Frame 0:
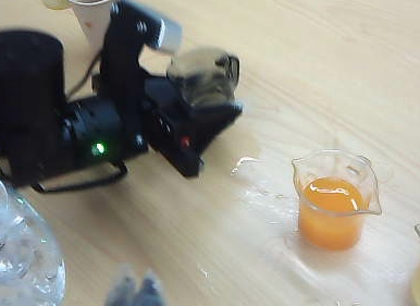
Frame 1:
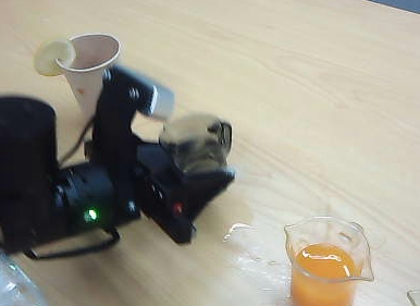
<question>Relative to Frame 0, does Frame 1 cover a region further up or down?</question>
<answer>up</answer>
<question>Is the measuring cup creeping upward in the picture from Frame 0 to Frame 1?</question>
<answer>no</answer>
